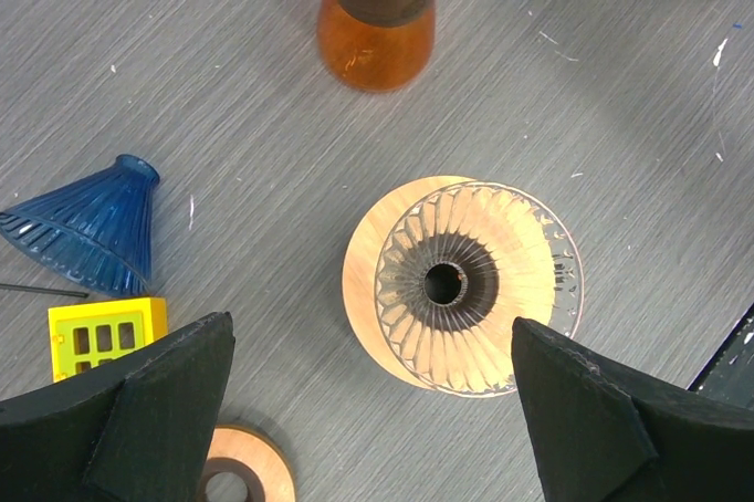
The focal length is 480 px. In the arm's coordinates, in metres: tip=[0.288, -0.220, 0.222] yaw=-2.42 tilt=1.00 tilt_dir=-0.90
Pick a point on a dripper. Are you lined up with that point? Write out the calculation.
Dripper: at (470, 288)
Going straight down, the gripper lands at: (360, 327)
Gap right in the picture ≈ 0.064 m
Gap up in the picture ≈ 0.022 m
Picture right, in the arm's axes = (cos(yaw), sin(yaw)) = (cos(-2.42), sin(-2.42)) = (-0.751, -0.661)
Picture up, in the arm's axes = (-sin(yaw), cos(yaw)) = (0.661, -0.751)
Move = gap right × picture right + gap up × picture up = 0.064 × (-0.751, -0.661) + 0.022 × (0.661, -0.751) = (-0.034, -0.059) m
Target = tip + move = (0.288, -0.220) + (-0.034, -0.059) = (0.254, -0.279) m
Length of the move = √((-0.034)² + (-0.059)²) = 0.068 m
Lined up (within 0.02 m)? 0.068 ≥ 0.02, so no
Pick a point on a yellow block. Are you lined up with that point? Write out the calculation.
Yellow block: at (104, 336)
Going straight down, the gripper lands at: (360, 327)
Gap right in the picture ≈ -0.163 m
Gap up in the picture ≈ -0.005 m
Picture right, in the arm's axes = (cos(yaw), sin(yaw)) = (cos(-2.42), sin(-2.42)) = (-0.751, -0.661)
Picture up, in the arm's axes = (-sin(yaw), cos(yaw)) = (0.661, -0.751)
Move = gap right × picture right + gap up × picture up = -0.163 × (-0.751, -0.661) + (-0.005) × (0.661, -0.751) = (0.119, 0.111) m
Target = tip + move = (0.288, -0.220) + (0.119, 0.111) = (0.407, -0.109) m
Length of the move = √(0.119² + 0.111²) = 0.163 m
Lined up (within 0.02 m)? 0.163 ≥ 0.02, so no
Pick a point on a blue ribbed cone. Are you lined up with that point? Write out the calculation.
Blue ribbed cone: at (86, 228)
Going straight down, the gripper lands at: (360, 327)
Gap right in the picture ≈ -0.155 m
Gap up in the picture ≈ 0.057 m
Picture right, in the arm's axes = (cos(yaw), sin(yaw)) = (cos(-2.42), sin(-2.42)) = (-0.751, -0.661)
Picture up, in the arm's axes = (-sin(yaw), cos(yaw)) = (0.661, -0.751)
Move = gap right × picture right + gap up × picture up = -0.155 × (-0.751, -0.661) + 0.057 × (0.661, -0.751) = (0.154, 0.060) m
Target = tip + move = (0.288, -0.220) + (0.154, 0.060) = (0.442, -0.160) m
Length of the move = √(0.154² + 0.060²) = 0.165 m
Lined up (within 0.02 m)? 0.165 ≥ 0.02, so no
